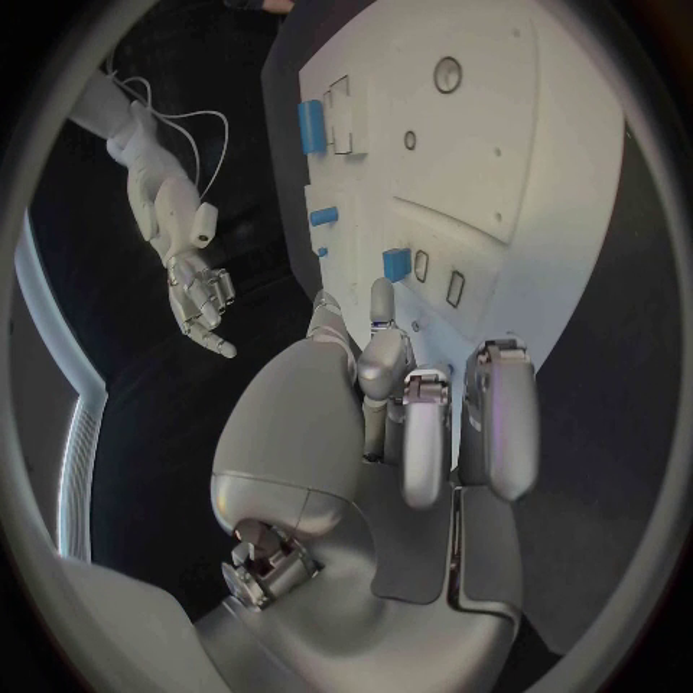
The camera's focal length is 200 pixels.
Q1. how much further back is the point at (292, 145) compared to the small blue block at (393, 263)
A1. 14.7cm farther.

